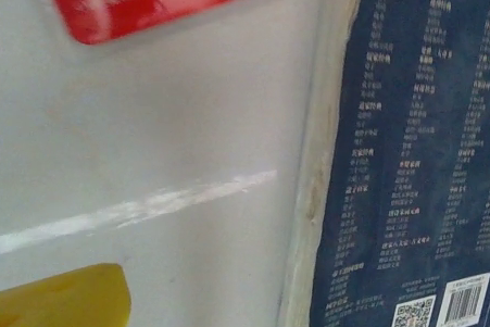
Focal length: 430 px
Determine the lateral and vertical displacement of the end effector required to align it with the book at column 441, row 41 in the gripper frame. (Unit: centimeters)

right: 4.7, then up: 2.9

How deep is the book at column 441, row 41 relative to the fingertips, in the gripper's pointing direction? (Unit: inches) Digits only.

3.5

